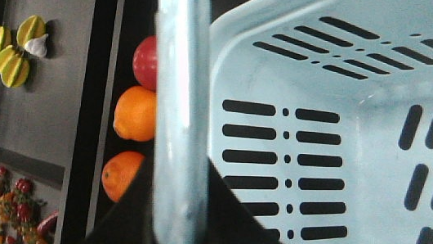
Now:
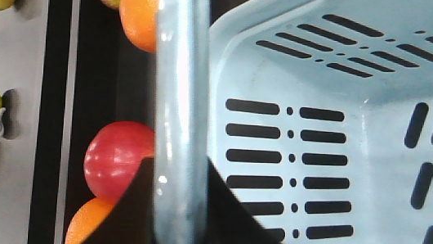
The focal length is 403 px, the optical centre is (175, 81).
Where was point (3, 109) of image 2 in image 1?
[47, 34]
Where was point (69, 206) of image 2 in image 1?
[115, 95]
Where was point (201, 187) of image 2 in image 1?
on the gripper
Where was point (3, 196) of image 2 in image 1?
[44, 103]
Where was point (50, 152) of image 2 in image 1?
[96, 62]
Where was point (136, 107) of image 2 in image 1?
hidden
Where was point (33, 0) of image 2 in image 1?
out of view
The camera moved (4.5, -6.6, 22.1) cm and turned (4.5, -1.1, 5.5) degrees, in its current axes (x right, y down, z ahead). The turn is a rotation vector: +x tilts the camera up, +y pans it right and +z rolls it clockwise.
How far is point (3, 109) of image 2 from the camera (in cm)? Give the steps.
In image 1: (47, 34)
Lens distortion: small
Corrected for the turn = (47, 34) rotated by (-4.5, 1.1, -5.5) degrees = (54, 78)
Parallax in x = 54 - 3 = 51 px
Pixels from centre = 54 - 175 = -121 px
Depth = (focal length * move right - pixels from centre * move ahead) / parallax = (403 * 4.5 - (-121) * 22.1) / 51 = (1813.5 - (-2674.1)) / 51 = 4487.6 / 51 = 88.0 cm
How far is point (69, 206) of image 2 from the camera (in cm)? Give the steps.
In image 1: (115, 95)
Lens distortion: small
Corrected for the turn = (115, 95) rotated by (-4.5, 1.1, -5.5) degrees = (126, 132)
Parallax in y = 132 - 206 = -74 px
Pixels from centre = 132 - 81 = 51 px
Depth = (focal length * move down - pixels from centre * move ahead) / parallax = (403 * (-6.6) - 51 * 22.1) / (-74) = (-2659.8 - 1127.1) / (-74) = -3786.9 / (-74) = 51.2 cm
